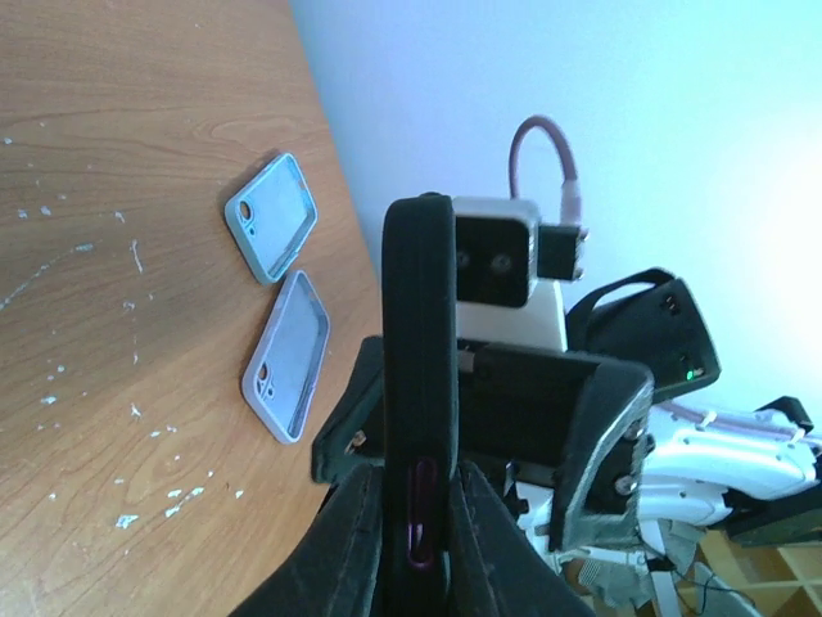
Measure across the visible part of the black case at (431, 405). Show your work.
Real span ≈ 1.2 cm
Edges: (384, 405), (458, 405)
Apparent span = 458 - 384 = 74 px
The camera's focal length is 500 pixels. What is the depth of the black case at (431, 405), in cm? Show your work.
Depth = focal length * real span / apparent span = 500 * 1.2 / 74 = 8.1 cm
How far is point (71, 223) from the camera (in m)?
0.253
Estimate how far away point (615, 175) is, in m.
0.658
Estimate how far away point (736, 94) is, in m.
0.600
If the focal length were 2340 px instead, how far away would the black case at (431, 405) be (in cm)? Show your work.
Depth = focal length * real span / apparent span = 2340 * 1.2 / 74 = 37.9 cm
